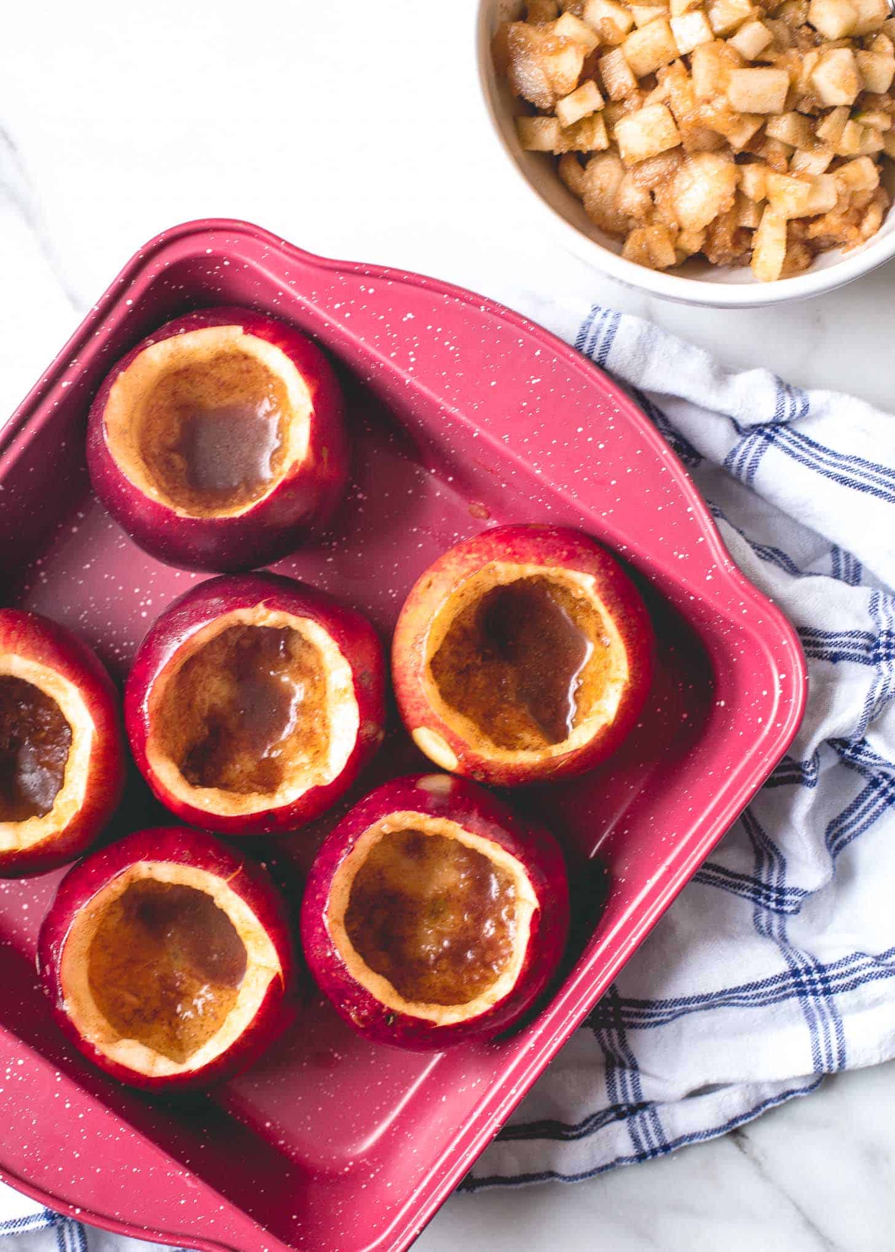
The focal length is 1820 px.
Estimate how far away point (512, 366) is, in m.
0.532
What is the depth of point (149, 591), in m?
0.573
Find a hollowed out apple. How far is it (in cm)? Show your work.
Pixel: (434, 914)
Edge pixels: (369, 1037), (494, 799)
Apparent size = sqrt((494 - 369)**2 + (1037 - 799)**2) = 269 px
Physical size ~ 7.8 cm
Distance from the camera = focal length * physical size / apparent size = 1820 * 7.8 / 269 = 52.8 cm
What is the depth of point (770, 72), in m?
0.509
